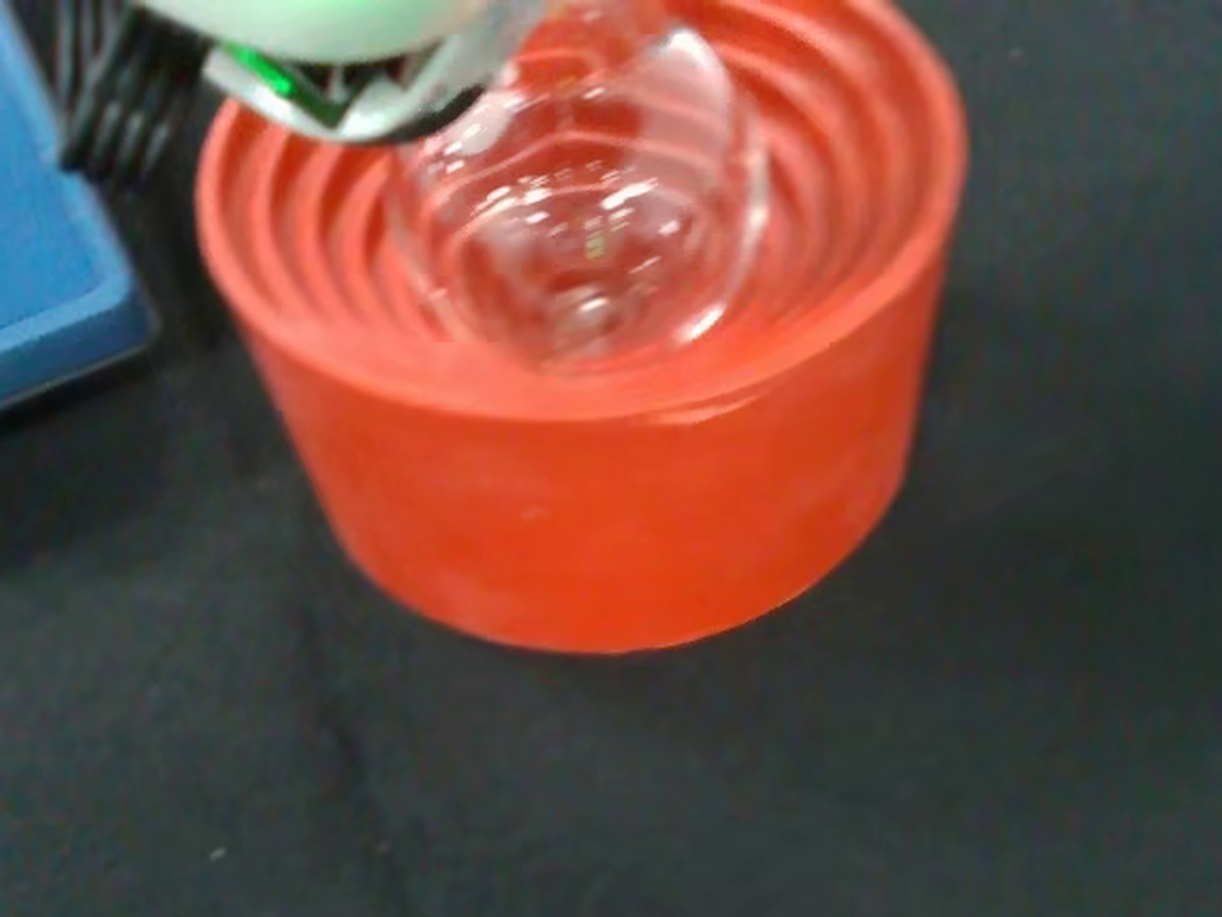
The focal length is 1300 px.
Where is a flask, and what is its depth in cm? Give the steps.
Position in the image: (590, 184)
Opposite edges: (473, 329), (730, 75)
Span in the image = √((730 − 473)² + (329 − 75)²) = 361 px
Physical span ≈ 4.5 cm
Distance from the camera = focal length × physical span / span in the image = 1300 × 4.5 / 361 = 16.2 cm
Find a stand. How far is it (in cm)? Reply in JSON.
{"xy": [620, 514], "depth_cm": 15.0}
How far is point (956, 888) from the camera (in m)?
0.15
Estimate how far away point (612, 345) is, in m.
0.16
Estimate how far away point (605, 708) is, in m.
0.17
